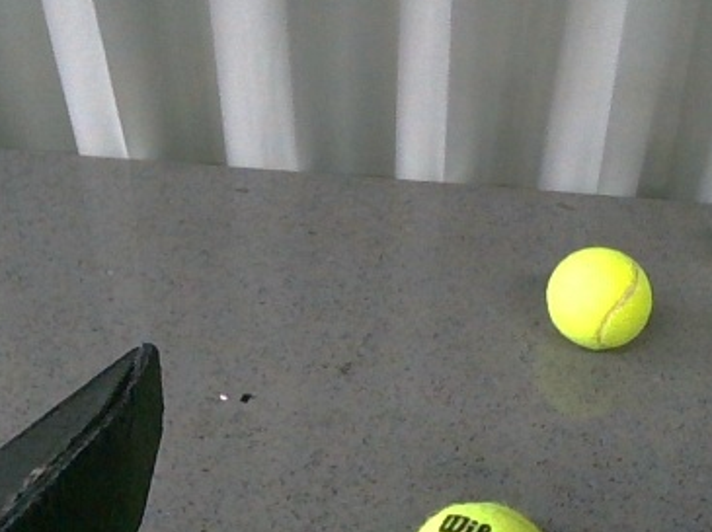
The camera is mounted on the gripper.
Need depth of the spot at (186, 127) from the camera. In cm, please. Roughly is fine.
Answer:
approx. 74cm
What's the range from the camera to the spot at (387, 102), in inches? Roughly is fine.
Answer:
approx. 26in
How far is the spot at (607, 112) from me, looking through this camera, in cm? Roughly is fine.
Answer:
approx. 62cm
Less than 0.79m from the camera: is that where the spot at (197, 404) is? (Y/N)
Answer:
Y
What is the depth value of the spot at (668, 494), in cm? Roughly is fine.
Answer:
approx. 41cm
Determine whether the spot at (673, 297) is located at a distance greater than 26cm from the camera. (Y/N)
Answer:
Y
